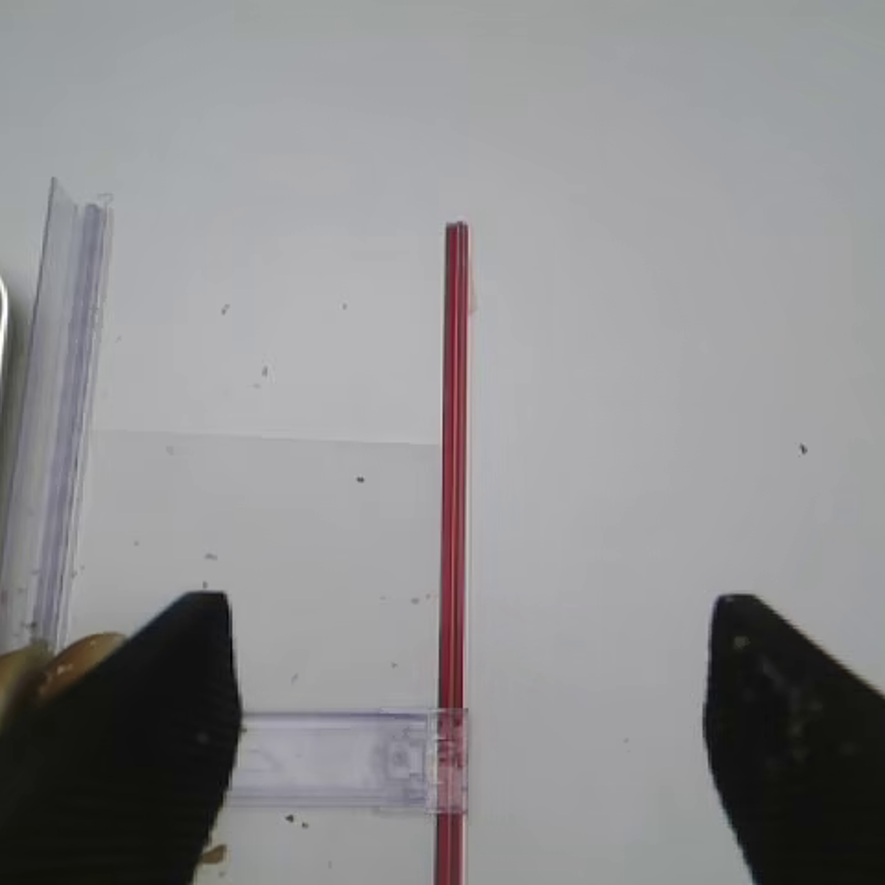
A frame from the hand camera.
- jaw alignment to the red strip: Left by 8 mm, down by 204 mm.
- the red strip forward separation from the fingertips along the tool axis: 170 mm.
